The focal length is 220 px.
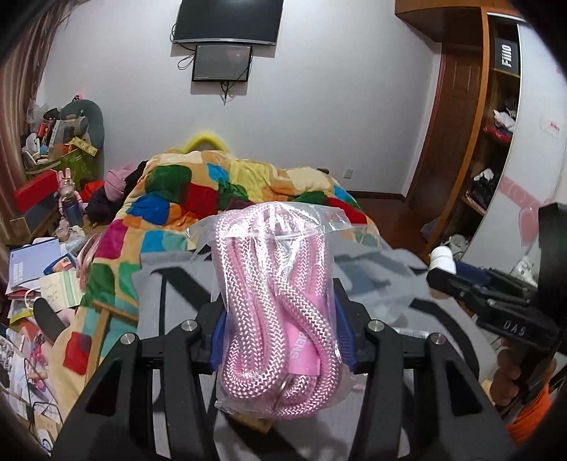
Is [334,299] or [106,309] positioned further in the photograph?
[106,309]

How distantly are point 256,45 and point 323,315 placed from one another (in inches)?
67.83

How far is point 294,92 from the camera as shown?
143.3 cm

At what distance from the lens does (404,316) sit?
0.277 m

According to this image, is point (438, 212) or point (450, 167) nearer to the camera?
point (450, 167)

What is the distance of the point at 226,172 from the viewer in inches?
31.03

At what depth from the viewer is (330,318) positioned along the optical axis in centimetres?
9.4

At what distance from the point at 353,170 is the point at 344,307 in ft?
6.912

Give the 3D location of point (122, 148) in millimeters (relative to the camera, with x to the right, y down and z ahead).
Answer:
(-1254, -628, 1260)

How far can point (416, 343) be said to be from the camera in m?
0.065

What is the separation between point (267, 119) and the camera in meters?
1.516

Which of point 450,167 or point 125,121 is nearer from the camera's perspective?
point 125,121

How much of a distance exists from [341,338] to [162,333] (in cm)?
22.3

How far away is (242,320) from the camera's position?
0.088 m

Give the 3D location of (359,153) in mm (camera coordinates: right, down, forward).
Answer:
(716, -727, 1891)

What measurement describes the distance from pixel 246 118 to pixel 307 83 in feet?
1.807

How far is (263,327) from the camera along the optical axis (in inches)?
3.45

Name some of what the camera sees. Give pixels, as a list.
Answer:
- wooden wardrobe (485, 144)
